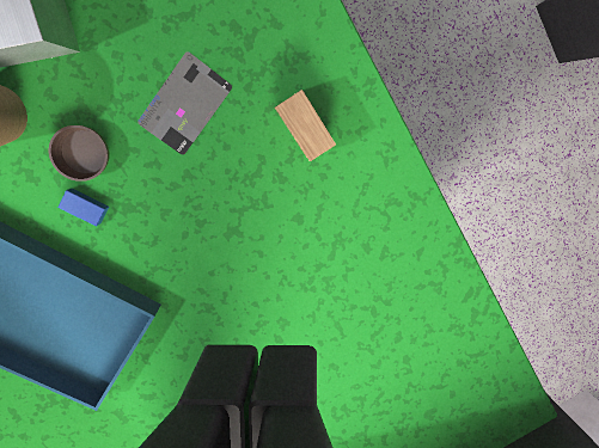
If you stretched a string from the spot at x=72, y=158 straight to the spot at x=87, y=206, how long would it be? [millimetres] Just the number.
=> 49
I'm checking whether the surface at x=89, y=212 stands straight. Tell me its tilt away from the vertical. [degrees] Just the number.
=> 90
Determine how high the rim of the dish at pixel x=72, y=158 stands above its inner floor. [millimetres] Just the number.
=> 15
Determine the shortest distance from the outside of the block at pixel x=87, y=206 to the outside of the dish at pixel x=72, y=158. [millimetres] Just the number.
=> 13
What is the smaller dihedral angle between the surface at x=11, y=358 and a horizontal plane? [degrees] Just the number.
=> 90
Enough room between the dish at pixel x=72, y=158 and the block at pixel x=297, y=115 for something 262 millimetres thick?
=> No
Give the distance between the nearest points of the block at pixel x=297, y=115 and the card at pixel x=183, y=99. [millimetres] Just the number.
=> 45
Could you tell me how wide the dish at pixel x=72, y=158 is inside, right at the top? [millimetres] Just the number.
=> 49
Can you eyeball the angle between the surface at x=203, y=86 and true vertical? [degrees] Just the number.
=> 90
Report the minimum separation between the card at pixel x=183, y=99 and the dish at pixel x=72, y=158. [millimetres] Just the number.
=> 35
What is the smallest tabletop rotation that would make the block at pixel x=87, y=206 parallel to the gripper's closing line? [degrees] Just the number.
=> 30
